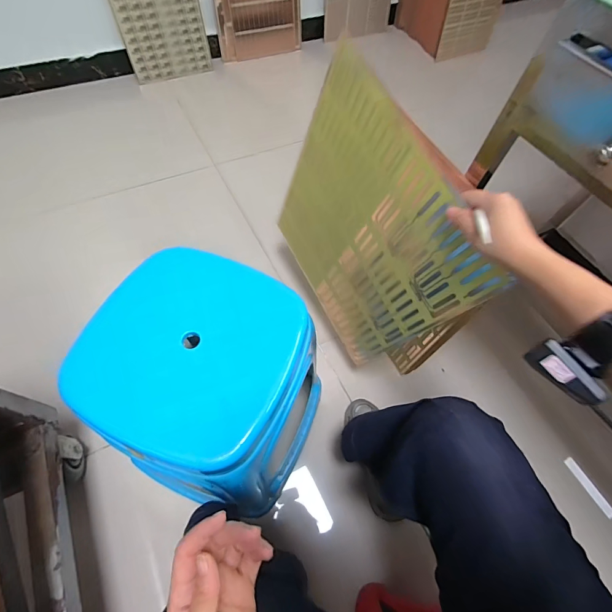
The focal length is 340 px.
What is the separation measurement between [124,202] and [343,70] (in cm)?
99.3

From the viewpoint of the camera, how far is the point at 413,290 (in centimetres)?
56.3

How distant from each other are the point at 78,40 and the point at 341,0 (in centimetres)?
137.7

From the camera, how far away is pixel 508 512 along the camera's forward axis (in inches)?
14.19

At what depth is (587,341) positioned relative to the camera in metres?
0.335

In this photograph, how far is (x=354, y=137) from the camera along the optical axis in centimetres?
54.8

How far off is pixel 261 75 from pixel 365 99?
1425 millimetres

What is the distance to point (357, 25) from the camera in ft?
5.699

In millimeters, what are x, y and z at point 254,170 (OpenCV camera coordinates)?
(-186, -484, 1221)

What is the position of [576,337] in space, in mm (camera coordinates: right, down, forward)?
(271, 31, 343)

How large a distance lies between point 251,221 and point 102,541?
0.912 metres

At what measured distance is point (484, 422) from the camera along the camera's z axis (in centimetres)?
40.4

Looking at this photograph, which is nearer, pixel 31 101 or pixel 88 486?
pixel 88 486

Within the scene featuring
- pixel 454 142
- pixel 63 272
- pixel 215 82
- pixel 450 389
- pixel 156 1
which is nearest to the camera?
pixel 450 389

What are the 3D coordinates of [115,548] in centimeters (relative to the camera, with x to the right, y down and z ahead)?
(-39.4, 50.0, 70.5)

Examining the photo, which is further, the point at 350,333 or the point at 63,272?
the point at 63,272

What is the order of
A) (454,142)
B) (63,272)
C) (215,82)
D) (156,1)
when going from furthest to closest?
(454,142) > (215,82) > (156,1) > (63,272)

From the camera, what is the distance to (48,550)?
0.522 metres

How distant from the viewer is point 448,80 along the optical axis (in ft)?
5.745

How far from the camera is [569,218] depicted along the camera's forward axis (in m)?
1.032

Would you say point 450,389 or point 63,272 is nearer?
point 450,389

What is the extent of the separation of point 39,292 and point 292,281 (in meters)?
0.754

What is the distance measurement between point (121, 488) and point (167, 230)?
83.3cm
